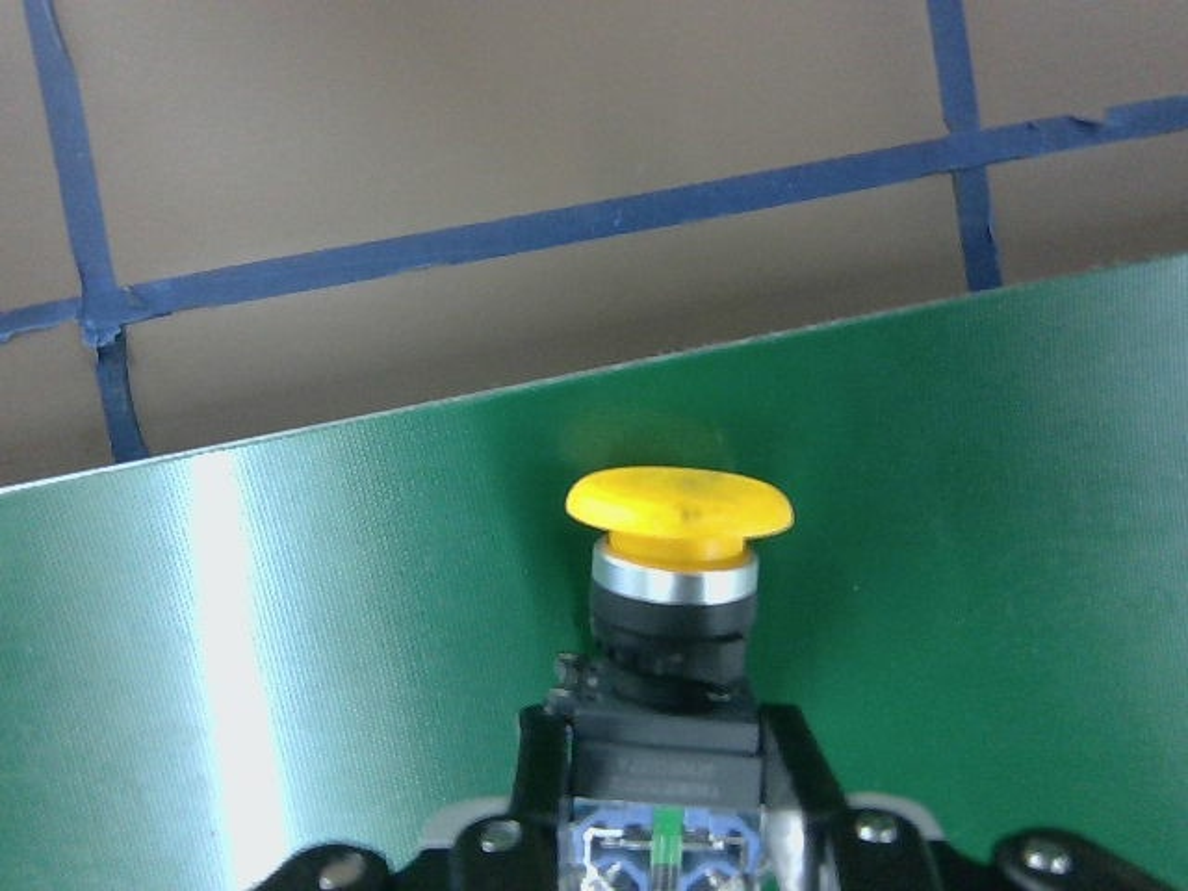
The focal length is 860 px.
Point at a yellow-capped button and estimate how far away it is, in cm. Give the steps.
Location: (671, 518)
Edges: (566, 509), (788, 528)
Size in the image = sqrt((788 - 566)**2 + (528 - 509)**2) = 223 px
True size ~ 4.2 cm
Depth = focal length * true size / size in the image = 860 * 4.2 / 223 = 16.2 cm
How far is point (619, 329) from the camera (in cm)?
24.3
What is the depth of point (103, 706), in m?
0.176
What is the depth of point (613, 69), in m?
0.239
